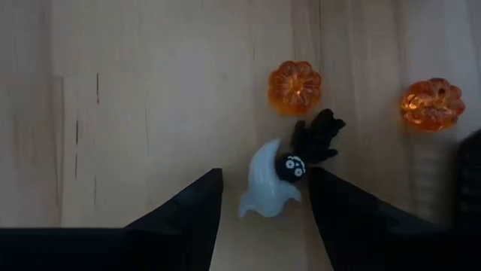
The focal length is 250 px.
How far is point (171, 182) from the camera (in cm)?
11.0
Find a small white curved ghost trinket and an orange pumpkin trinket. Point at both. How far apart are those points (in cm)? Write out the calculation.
Small white curved ghost trinket: pixel (271, 191), depth ≈ 9.9 cm
Orange pumpkin trinket: pixel (433, 106), depth ≈ 10.2 cm
Offset in the image plane ≈ 7.7 cm
Depth offset = 10.2 - 9.9 = 0.3 cm
Total distance = √(offset in the image plane² + depth offset²) = √(7.7² + 0.3²) = 7.7 cm
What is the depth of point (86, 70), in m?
0.11
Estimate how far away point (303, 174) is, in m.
0.10
